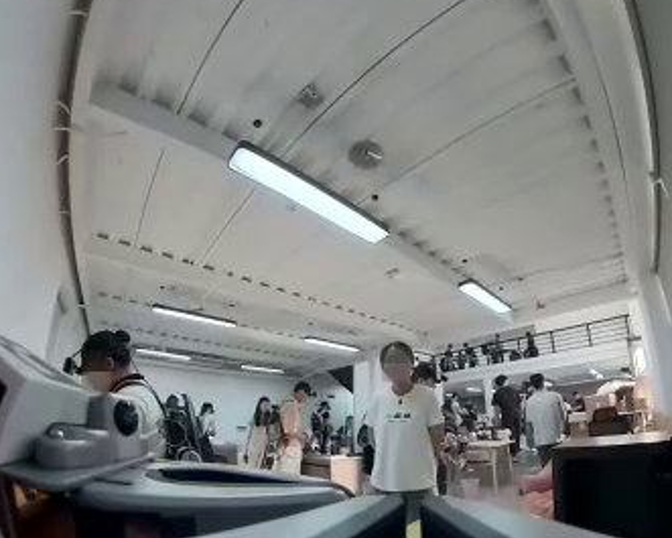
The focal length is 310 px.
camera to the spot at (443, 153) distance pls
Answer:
About 2.02m from the camera.
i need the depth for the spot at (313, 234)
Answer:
Somewhere near 2.99m.
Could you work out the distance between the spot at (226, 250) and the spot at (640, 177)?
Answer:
3.61m or so.
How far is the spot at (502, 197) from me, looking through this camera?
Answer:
Maybe 2.30m.
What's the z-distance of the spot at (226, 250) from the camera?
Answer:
3.27m.
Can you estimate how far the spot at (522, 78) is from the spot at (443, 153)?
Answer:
Best guess: 0.71m.
